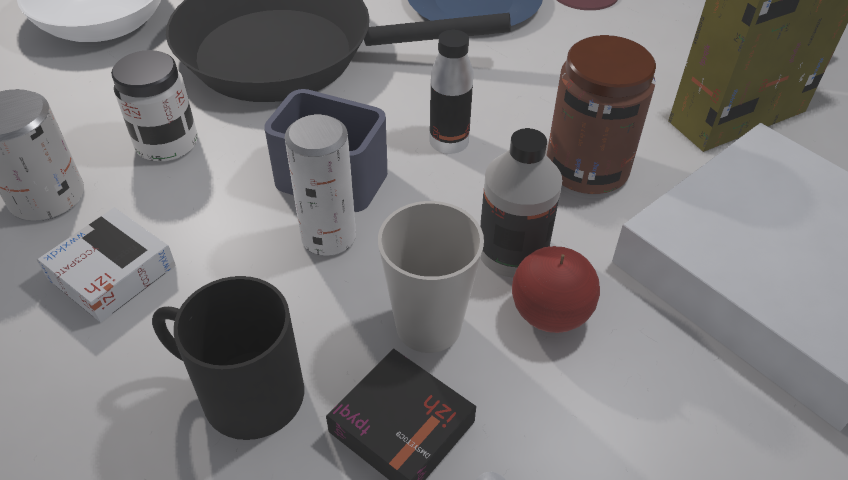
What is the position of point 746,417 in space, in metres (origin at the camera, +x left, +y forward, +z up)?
(-0.261, 0.624, -0.144)

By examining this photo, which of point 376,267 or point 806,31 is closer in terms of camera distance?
point 376,267

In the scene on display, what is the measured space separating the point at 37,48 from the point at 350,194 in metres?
0.526

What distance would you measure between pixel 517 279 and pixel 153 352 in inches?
12.48

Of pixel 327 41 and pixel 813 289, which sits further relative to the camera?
pixel 327 41

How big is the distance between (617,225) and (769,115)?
0.796 feet

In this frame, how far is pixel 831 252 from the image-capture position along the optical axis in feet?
2.210

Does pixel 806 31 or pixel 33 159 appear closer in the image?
pixel 33 159

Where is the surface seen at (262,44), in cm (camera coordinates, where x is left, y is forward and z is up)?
(20.1, 95.9, 24.3)

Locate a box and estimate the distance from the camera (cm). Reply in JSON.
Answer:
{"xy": [107, 263], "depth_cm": 68.7}

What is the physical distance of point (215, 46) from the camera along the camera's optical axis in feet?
3.135

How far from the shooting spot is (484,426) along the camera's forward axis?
2.022ft

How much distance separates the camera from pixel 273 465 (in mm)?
592

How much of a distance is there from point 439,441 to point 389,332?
128mm

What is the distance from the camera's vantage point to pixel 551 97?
90.0cm

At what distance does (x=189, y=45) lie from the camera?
0.936 meters

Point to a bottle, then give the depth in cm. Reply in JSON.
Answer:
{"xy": [451, 93], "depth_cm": 77.3}

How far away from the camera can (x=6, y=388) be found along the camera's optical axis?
2.084 feet

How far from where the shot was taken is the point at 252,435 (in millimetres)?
602
